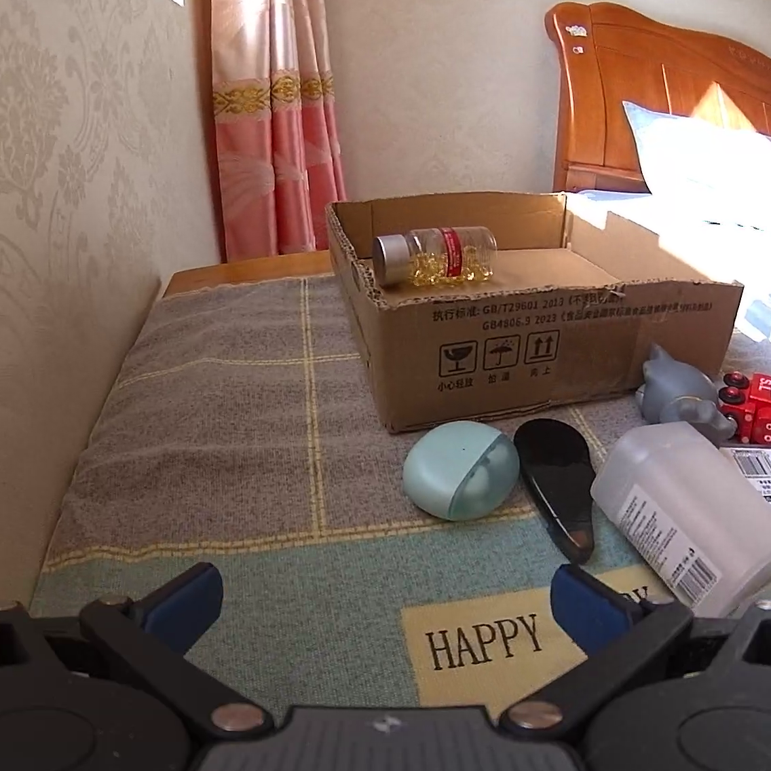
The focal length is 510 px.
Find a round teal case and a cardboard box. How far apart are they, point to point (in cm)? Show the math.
Round teal case: at (461, 468), depth ≈ 22.7 cm
Cardboard box: at (571, 312), depth ≈ 24.9 cm
Difference across the image ≈ 10.3 cm
Depth difference = 24.9 − 22.7 = 2.2 cm
Distance = √(difference across the image² + depth difference²) = √(10.3² + 2.2²) = 10.5 cm
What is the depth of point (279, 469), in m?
0.26
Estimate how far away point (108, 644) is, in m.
0.07
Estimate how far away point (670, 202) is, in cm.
115.5
